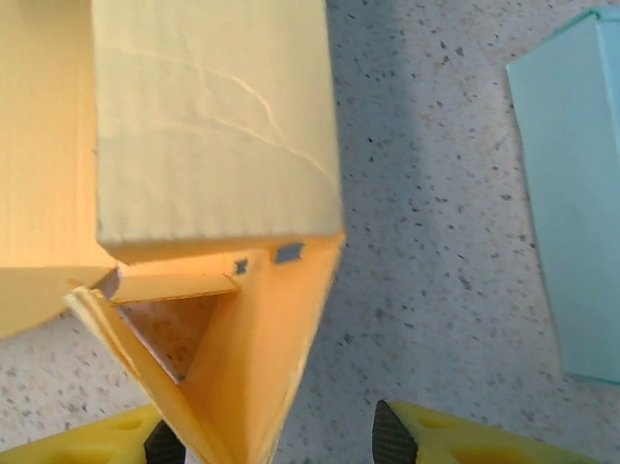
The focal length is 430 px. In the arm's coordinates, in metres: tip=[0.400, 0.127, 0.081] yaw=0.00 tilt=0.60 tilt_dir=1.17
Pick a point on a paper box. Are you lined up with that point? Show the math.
Paper box: pixel (566, 84)
Going straight down, the gripper lands at: (279, 423)
Error right in the image ≈ 0.135 m
Error up in the image ≈ 0.116 m
Image right, in the arm's axes = (cos(yaw), sin(yaw)) = (cos(0.00), sin(0.00)) = (1.000, 0.000)
Image up, in the arm's axes = (-sin(yaw), cos(yaw)) = (0.000, 1.000)
Move = error right × image right + error up × image up = 0.135 × (1.000, 0.000) + 0.116 × (0.000, 1.000) = (0.135, 0.116) m
Target = tip + move = (0.400, 0.127) + (0.135, 0.116) = (0.535, 0.243) m
Length of the move = √(0.135² + 0.116²) = 0.178 m
Lined up (within 0.02 m)? 0.178 ≥ 0.02, so no
